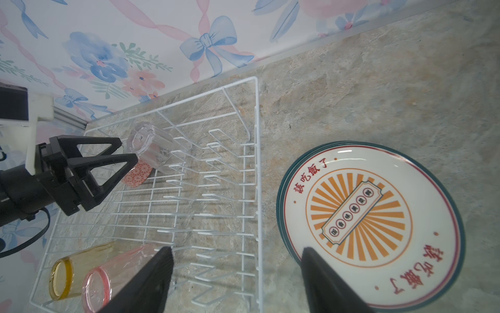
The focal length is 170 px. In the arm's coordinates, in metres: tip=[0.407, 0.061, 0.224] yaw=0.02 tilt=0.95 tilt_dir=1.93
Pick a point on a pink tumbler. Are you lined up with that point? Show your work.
Pink tumbler: at (105, 281)
Where the gripper would land if lowered straight down: (287, 244)
Error right in the image ≈ -0.260 m
Error up in the image ≈ -0.047 m
Image right, in the arm's axes = (cos(yaw), sin(yaw)) = (cos(0.02), sin(0.02)) = (1.000, 0.020)
Image up, in the arm's axes = (-sin(yaw), cos(yaw)) = (-0.020, 1.000)
Move = error right × image right + error up × image up = -0.260 × (1.000, 0.020) + (-0.047) × (-0.020, 1.000) = (-0.259, -0.052) m
Goal = tip + move = (0.407, 0.061) + (-0.259, -0.052) = (0.148, 0.009) m
Length of the move = √((-0.259)² + (-0.052)²) = 0.264 m
Lined up (within 0.02 m)? 0.264 ≥ 0.02, so no
